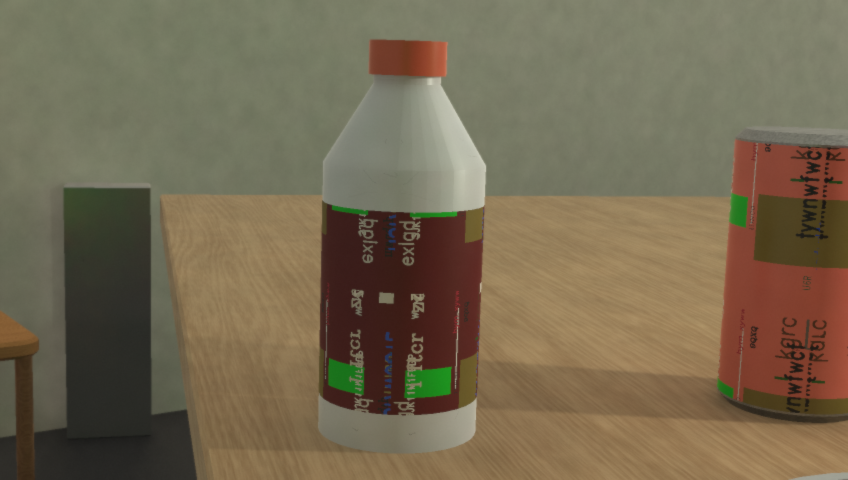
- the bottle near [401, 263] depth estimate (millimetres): 429
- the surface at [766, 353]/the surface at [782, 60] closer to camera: surface at [766, 353]
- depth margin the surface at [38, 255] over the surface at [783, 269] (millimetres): 2318
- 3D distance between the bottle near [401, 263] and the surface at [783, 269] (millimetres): 168
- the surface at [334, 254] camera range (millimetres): 441
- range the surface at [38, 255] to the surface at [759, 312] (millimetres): 2544
